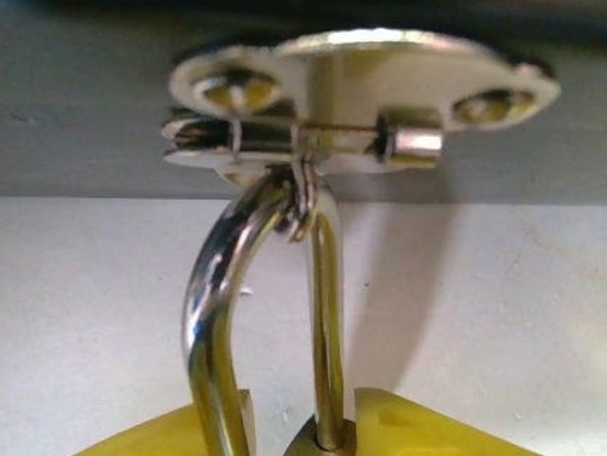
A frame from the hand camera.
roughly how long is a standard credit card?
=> a standard credit card is about 8.6 cm long.
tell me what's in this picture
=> a close-up of a shiny padlock shackle looped at a metal hasp, with yellow gripper fingers at the bottom edge.
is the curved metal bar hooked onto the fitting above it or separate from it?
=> hooked onto it
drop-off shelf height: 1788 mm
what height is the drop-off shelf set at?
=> the drop-off shelf height is 1788 mm.
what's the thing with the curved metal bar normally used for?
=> it's used to lock something shut so it can't be opened without a key or code.
what is distance of the metal hasp near [361, 86] to the camera
(in centimetres)
=> 4.9 centimetres
